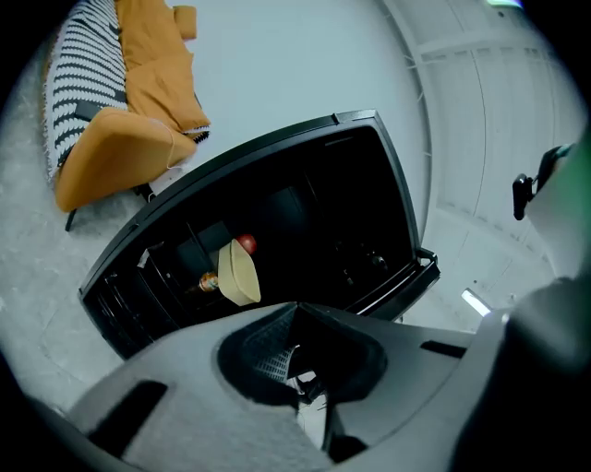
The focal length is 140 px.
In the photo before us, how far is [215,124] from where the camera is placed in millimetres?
629

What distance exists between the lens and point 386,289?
250mm

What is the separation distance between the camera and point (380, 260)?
0.30 metres

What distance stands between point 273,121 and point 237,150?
794mm

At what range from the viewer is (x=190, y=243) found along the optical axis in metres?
0.45

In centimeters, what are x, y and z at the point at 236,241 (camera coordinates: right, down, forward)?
(-16.7, 1.8, 37.4)

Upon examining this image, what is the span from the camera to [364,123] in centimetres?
20.0

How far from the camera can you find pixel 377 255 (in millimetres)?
303

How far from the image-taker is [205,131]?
2.026ft

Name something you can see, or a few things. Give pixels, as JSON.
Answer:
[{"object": "container", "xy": [237, 274]}]

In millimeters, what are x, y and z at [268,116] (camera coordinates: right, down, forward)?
(-170, -729, 690)

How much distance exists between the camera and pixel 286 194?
48.1 cm

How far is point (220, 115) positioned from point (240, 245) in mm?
822

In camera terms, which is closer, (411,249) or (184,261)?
(411,249)

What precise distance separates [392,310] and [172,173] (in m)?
1.18

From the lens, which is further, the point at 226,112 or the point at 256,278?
the point at 226,112

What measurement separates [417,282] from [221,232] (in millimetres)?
579

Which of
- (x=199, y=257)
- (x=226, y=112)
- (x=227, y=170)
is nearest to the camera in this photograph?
(x=227, y=170)
